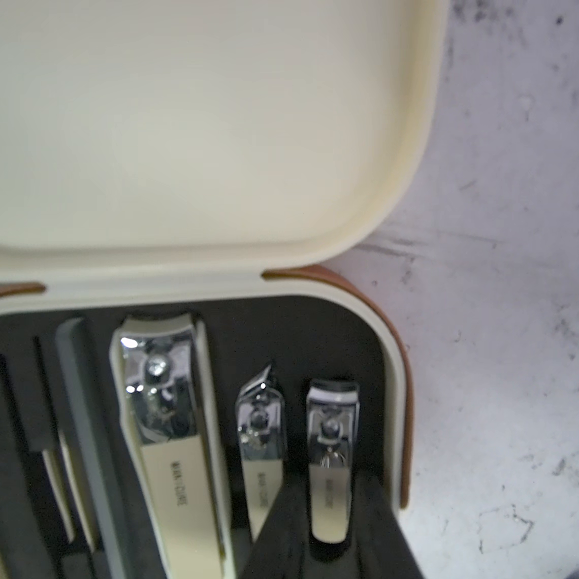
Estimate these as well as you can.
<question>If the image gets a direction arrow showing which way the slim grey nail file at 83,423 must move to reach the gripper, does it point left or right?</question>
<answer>right</answer>
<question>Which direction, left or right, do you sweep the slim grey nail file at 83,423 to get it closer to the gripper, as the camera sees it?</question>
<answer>right</answer>
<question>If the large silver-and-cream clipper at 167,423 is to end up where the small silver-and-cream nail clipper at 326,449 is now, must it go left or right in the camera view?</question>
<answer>right</answer>
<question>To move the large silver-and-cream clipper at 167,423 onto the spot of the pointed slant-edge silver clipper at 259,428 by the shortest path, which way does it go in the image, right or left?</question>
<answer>right</answer>
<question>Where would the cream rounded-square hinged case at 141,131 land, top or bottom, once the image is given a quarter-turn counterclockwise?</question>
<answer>bottom</answer>
